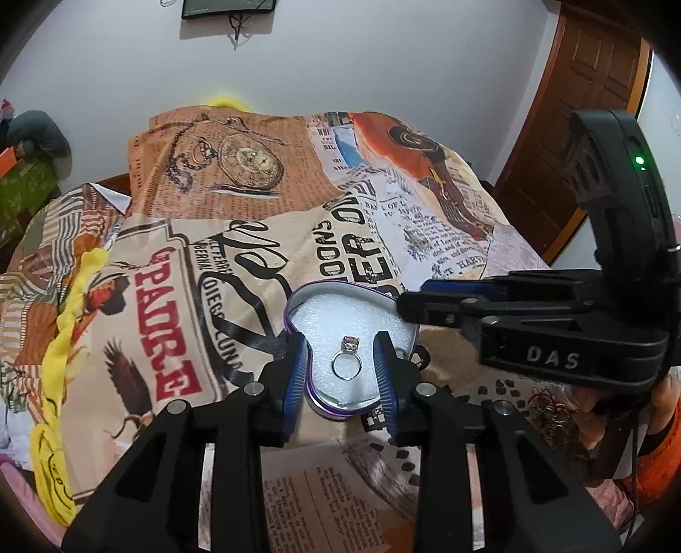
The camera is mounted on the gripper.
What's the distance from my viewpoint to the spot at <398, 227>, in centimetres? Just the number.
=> 31
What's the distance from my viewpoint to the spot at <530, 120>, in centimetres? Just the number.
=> 136
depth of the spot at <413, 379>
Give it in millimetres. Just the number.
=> 84
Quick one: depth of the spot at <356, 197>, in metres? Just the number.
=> 0.33
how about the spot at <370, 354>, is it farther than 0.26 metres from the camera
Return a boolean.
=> false
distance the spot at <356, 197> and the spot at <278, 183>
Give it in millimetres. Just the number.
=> 182
